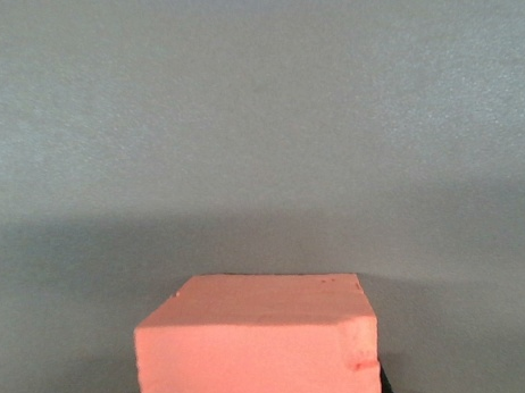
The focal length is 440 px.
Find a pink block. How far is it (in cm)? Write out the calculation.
Position in the image: (258, 365)
Edge pixels: (139, 374), (379, 372)
Span in pixels = √((379 - 139)² + (374 - 372)²) = 240 px
Real span ≈ 6.0 cm
Depth = focal length × real span / span in pixels = 440 × 6.0 / 240 = 11.0 cm
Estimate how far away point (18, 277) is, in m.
0.173
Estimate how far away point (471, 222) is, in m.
0.166
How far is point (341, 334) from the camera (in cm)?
10.6
